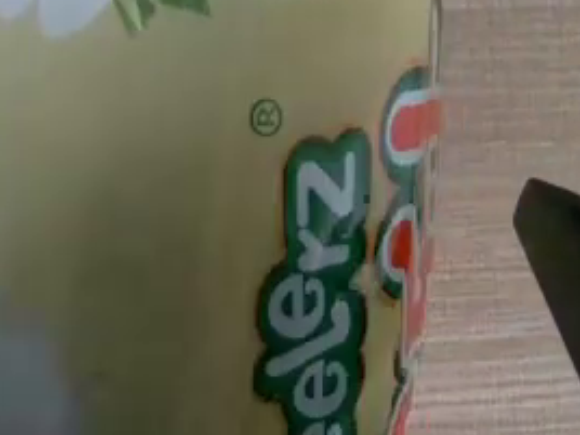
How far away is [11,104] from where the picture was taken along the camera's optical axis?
6.1 cm

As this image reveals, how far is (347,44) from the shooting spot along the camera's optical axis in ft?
0.229

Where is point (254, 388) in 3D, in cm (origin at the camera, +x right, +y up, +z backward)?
(-0.4, -1.8, -7.4)

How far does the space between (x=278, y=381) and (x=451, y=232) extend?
0.179 m

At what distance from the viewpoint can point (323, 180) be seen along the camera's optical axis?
72 millimetres

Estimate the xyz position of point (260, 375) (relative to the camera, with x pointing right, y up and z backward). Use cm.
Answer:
(-0.3, -1.7, -7.4)

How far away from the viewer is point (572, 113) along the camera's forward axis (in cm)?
25.3

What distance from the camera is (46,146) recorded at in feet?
0.202

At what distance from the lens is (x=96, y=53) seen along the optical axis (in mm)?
62

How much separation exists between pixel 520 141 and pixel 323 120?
195 mm

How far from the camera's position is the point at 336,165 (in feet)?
0.238

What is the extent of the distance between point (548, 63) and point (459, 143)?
40mm

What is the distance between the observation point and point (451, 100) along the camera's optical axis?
0.797 feet

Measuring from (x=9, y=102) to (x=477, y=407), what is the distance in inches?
8.71

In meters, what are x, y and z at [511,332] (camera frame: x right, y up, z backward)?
(0.073, -0.039, -0.251)

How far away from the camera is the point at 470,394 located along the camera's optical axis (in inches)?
9.81
